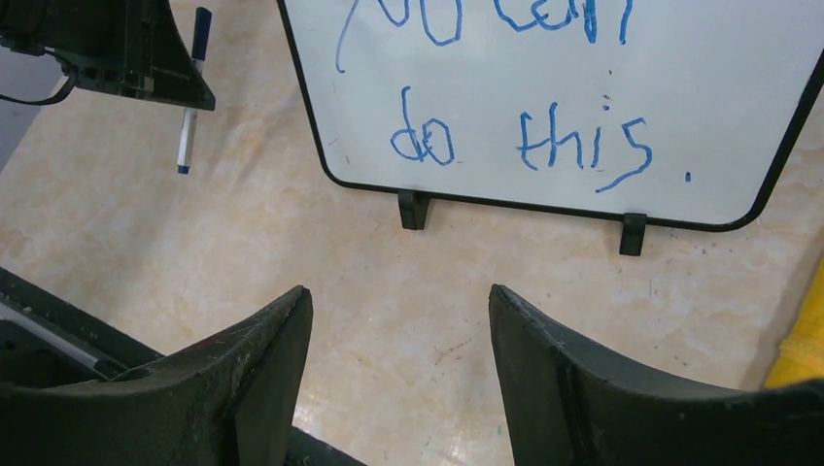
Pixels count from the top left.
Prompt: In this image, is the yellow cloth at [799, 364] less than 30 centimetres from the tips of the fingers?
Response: Yep

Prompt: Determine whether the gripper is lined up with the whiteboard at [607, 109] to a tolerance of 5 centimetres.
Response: Nope

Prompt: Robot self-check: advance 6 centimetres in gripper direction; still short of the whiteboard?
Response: Yep

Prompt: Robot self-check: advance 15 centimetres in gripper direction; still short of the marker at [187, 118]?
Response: Yep

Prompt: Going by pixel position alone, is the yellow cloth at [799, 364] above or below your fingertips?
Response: Below

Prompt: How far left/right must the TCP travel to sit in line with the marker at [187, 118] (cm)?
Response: 19.2 left

